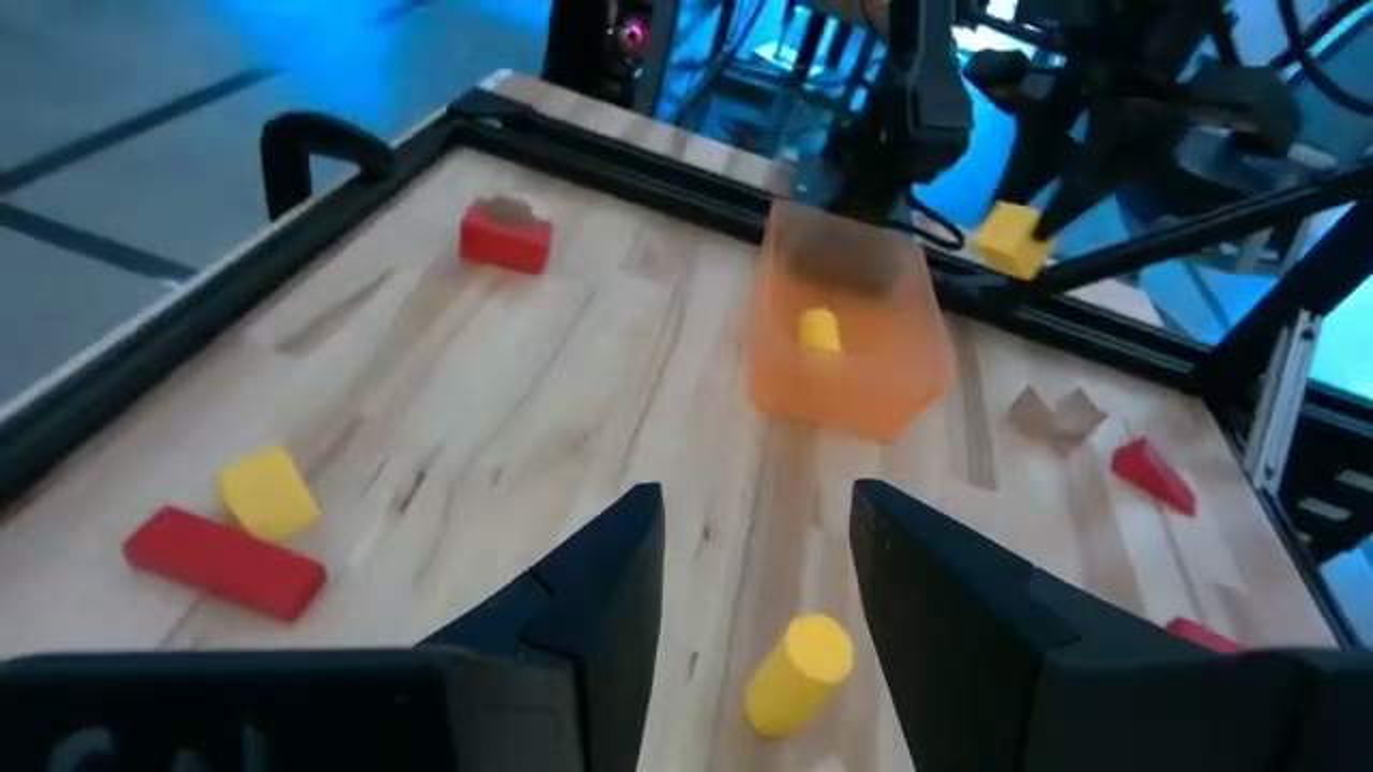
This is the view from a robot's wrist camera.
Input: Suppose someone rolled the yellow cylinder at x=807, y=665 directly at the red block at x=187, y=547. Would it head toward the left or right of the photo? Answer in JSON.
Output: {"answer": "left"}
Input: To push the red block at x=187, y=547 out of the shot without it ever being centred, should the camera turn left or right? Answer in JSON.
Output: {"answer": "right"}
